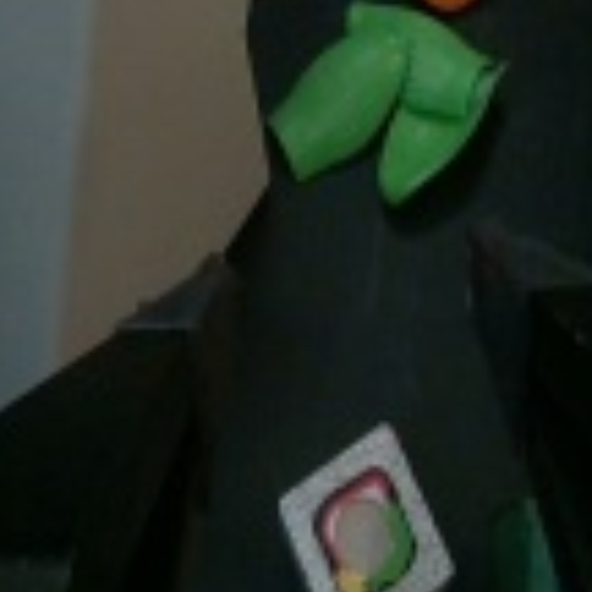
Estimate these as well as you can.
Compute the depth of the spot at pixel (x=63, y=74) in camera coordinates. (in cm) 21.9 centimeters
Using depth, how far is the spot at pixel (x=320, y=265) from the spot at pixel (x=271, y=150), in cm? 4.2 centimeters
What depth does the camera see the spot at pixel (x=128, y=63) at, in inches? 8.9 inches
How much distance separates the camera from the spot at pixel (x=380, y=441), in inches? 10.5 inches
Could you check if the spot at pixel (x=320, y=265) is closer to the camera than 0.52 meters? Yes
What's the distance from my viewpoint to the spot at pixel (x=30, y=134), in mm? 233 millimeters
